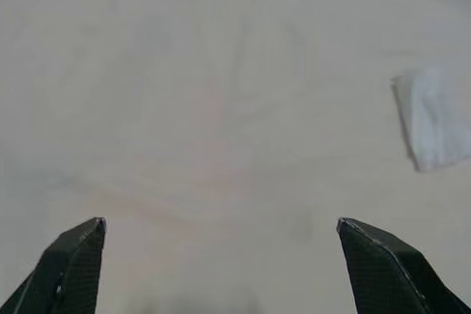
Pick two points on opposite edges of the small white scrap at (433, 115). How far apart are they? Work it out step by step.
Actual size ≈ 5.0 cm
Edge pixels: (403, 131), (453, 106)
Apparent size = √((453 − 403)² + (131 − 106)²) = 56 px
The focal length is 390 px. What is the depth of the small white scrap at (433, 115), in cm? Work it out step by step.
Depth = focal length × actual size / apparent size = 390 × 5.0 / 56 = 34.8 cm
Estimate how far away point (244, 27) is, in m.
0.436
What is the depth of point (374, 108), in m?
0.358
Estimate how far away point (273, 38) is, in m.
0.420
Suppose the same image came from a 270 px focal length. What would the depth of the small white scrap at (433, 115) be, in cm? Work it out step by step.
Depth = focal length × actual size / apparent size = 270 × 5.0 / 56 = 24.1 cm
